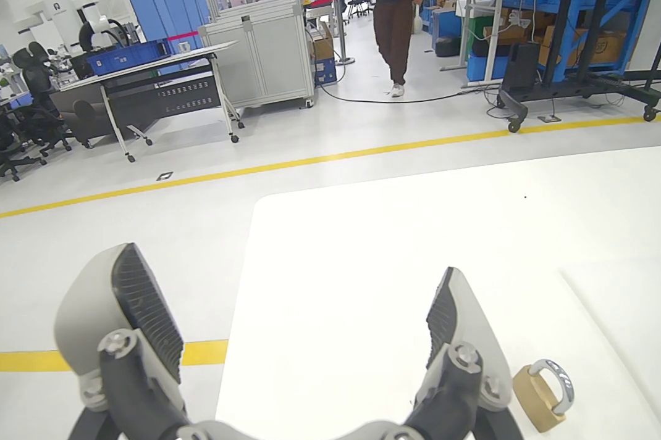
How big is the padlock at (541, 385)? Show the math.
True span ≈ 4.4 cm
Endpoints: (530, 365), (561, 421)
Span in the image = √((561 − 530)² + (421 − 365)²) = 64 px
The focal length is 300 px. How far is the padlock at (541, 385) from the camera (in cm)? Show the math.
Depth = focal length × true span ÷ span in the image = 300 × 4.4 ÷ 64 = 20.6 cm
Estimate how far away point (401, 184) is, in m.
0.487
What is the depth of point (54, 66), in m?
2.956
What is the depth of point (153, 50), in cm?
224.0
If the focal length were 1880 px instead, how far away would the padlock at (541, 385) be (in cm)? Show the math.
Depth = focal length × true span ÷ span in the image = 1880 × 4.4 ÷ 64 = 129.2 cm
